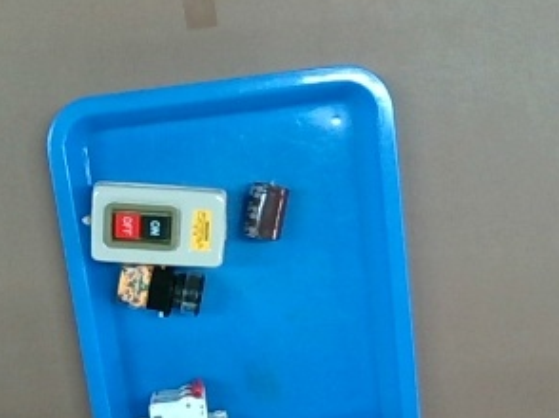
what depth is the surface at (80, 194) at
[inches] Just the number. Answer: 22.2
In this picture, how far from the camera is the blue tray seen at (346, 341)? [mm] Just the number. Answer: 616
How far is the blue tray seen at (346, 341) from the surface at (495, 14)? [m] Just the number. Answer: 0.285
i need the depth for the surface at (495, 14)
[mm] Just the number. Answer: 612
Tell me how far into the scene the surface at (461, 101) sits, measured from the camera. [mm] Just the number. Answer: 613
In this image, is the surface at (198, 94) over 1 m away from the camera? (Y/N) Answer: N
